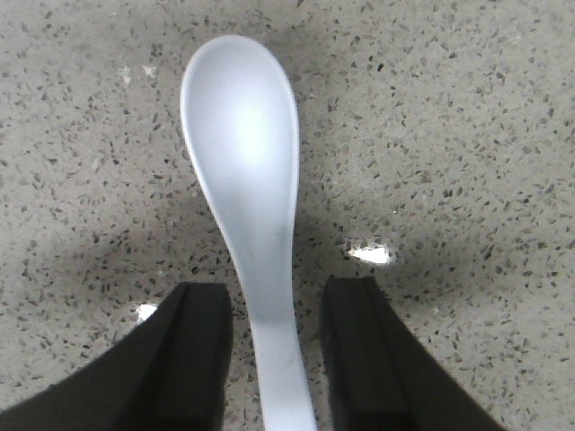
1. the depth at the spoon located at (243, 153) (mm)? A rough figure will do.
About 148 mm.
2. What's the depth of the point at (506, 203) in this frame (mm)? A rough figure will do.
Looks like 160 mm.
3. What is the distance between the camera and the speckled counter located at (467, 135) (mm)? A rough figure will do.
The camera is 161 mm from the speckled counter located at (467, 135).
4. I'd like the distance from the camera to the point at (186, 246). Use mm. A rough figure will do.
162 mm.
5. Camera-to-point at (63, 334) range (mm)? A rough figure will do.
I'd estimate 162 mm.
